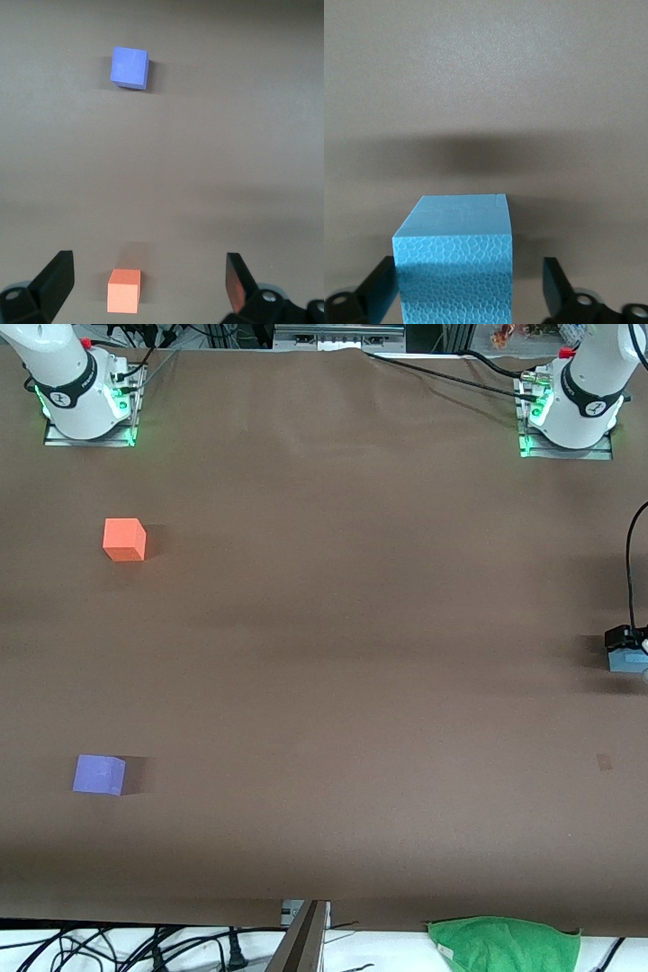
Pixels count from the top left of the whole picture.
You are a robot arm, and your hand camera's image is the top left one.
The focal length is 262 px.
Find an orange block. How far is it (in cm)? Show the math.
Location: (123, 290)
Opposite edges: (107, 290), (139, 291)
Size in pixels = √((139 - 107)² + (291 - 290)²) = 32 px
Actual size ≈ 6.5 cm
Distance from the camera = focal length · actual size / size in pixels = 262 · 6.5 / 32 = 53.2 cm
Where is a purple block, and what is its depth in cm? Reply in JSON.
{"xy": [130, 67], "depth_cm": 46.5}
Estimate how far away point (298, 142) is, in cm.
54.9
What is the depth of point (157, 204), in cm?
56.1
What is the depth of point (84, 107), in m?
0.53
